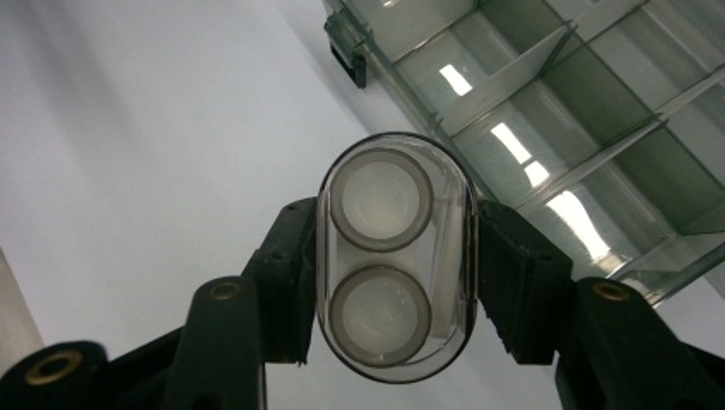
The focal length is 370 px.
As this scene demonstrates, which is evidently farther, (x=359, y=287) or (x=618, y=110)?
(x=618, y=110)

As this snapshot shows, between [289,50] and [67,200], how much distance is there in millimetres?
148

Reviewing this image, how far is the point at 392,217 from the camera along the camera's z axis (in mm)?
78

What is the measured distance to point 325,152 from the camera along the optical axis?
0.189 meters

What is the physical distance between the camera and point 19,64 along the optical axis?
0.729ft

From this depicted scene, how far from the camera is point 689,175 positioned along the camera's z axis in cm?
13.8

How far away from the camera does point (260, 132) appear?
0.641 feet

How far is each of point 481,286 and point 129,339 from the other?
18.5 centimetres

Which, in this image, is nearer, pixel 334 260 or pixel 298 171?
pixel 334 260

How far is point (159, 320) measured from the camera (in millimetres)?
186

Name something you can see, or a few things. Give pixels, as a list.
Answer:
- clear oval case (395, 257)

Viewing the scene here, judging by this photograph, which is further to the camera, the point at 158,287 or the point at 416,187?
the point at 158,287

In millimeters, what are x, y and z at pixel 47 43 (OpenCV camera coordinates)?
(-189, -97, 222)

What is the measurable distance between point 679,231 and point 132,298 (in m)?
0.259

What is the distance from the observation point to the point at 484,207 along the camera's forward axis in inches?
3.36

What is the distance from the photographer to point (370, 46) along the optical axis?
0.151 meters

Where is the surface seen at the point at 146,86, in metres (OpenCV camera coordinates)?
(-0.122, -0.067, 0.209)

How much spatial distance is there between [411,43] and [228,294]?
0.160 metres
